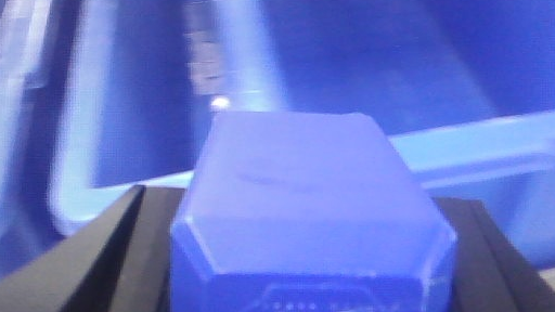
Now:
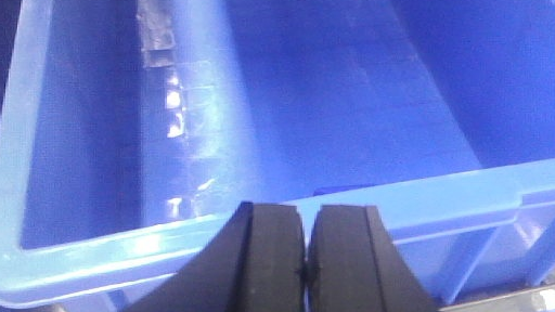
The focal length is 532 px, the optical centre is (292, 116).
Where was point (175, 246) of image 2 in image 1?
hidden
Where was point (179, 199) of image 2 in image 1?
hidden
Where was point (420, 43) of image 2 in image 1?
[455, 44]
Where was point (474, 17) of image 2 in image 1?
[505, 8]
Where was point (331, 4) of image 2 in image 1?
[366, 15]
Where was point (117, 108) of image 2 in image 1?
[169, 111]
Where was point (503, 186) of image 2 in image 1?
[534, 131]
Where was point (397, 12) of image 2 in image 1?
[431, 18]
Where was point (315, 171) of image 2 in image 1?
hidden
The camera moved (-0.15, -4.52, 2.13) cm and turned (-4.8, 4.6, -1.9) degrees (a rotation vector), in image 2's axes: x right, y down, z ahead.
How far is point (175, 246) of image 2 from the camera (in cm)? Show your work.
In image 1: hidden, so can't triangulate
Depth by eye ≈ 22.7 cm
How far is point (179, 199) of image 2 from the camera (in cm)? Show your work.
In image 1: hidden, so can't triangulate
Depth by eye ≈ 43.2 cm
